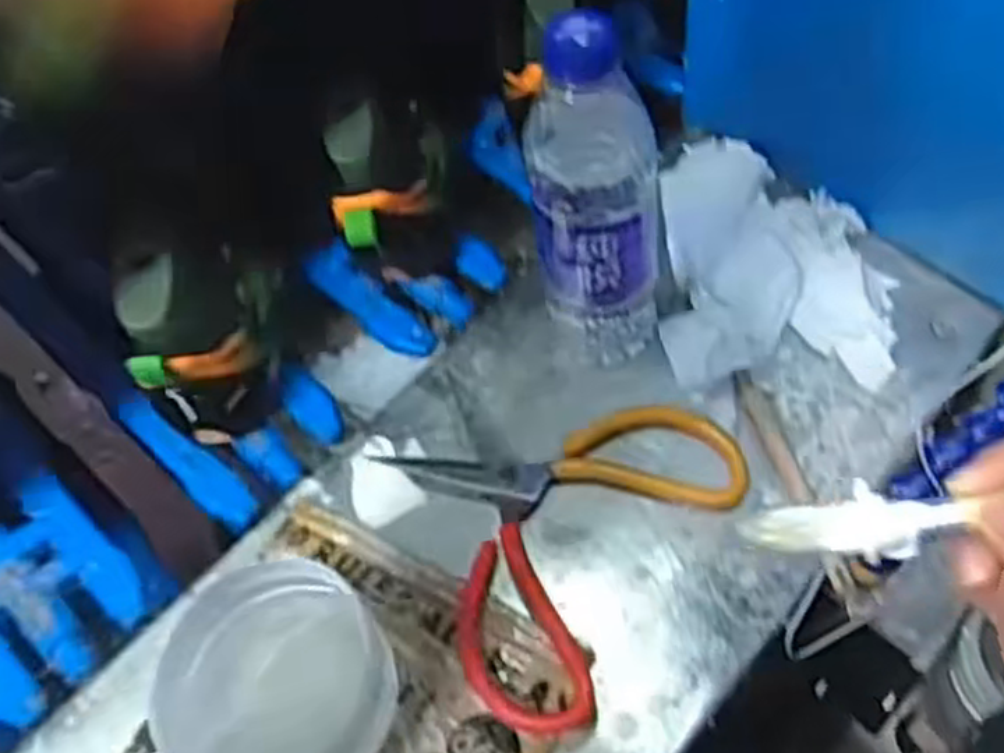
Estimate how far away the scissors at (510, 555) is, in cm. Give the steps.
Edge pixels: (368, 457), (745, 457)
Actual span across the line of sight ≈ 19.6 cm
Apparent span = 745 − 368 = 377 px
Focal length ≈ 1030 px
Distance from the camera = focal length × actual span ÷ apparent span = 1030 × 19.6 ÷ 377 = 53.5 cm
